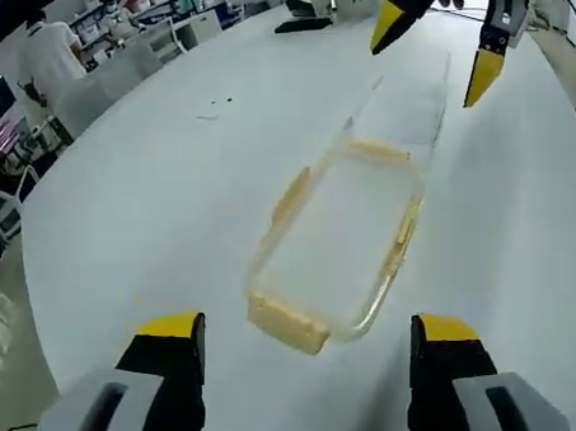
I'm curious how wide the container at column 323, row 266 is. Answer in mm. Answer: Maybe 107 millimetres.
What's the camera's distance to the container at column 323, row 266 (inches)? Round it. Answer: That's 8 inches.
